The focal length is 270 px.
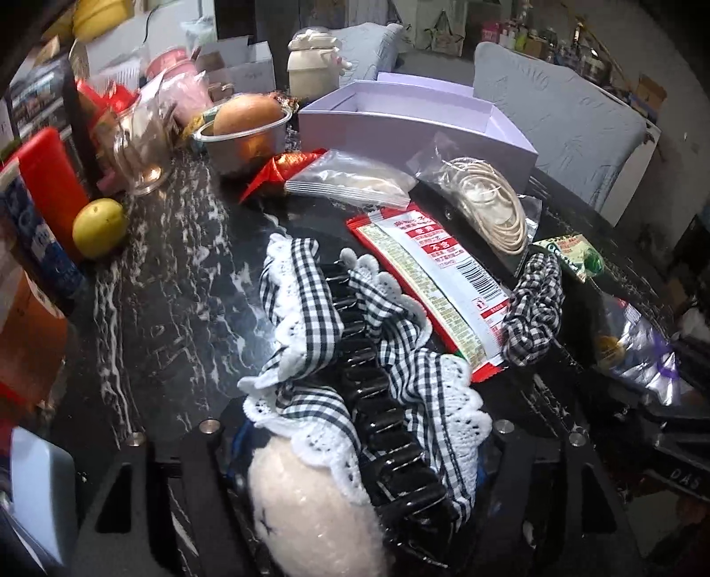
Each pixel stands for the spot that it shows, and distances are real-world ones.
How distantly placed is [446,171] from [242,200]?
17.2cm

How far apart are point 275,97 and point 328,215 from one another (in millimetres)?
310

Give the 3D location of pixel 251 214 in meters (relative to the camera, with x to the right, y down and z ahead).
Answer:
(-0.082, -0.069, 0.201)

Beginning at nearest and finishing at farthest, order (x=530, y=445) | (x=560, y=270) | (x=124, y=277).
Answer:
(x=530, y=445) < (x=560, y=270) < (x=124, y=277)

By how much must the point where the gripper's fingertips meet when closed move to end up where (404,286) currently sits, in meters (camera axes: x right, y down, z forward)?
(0.029, -0.042, 0.019)

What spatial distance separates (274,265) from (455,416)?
89mm

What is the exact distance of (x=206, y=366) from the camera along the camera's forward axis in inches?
4.94

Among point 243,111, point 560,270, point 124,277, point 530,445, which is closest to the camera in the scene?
point 530,445

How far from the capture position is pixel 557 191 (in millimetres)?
253

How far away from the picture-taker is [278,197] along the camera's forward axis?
0.213 metres

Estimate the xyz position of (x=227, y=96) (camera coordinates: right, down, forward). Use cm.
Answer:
(-25.9, -41.7, 39.6)

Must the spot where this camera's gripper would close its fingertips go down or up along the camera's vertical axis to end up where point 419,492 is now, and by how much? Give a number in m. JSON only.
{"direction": "down", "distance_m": 0.024}

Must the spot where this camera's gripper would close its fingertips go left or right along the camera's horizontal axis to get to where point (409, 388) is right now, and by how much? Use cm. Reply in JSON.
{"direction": "right", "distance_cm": 2.0}

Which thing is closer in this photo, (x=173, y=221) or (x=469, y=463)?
(x=469, y=463)

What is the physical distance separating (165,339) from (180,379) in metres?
0.031

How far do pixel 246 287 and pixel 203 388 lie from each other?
66 millimetres

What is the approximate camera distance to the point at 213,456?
0.211 ft

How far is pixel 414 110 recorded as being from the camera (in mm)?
342

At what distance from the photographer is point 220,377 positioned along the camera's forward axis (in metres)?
0.123

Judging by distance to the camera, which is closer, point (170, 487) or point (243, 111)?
point (170, 487)

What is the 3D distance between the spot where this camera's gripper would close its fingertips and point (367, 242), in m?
0.084

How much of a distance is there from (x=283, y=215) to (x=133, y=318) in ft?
0.447

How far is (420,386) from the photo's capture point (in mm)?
91

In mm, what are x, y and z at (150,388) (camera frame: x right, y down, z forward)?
(-113, 49, 115)

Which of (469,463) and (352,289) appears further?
(352,289)

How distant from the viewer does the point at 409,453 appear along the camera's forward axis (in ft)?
0.252

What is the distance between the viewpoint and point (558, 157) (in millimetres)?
397
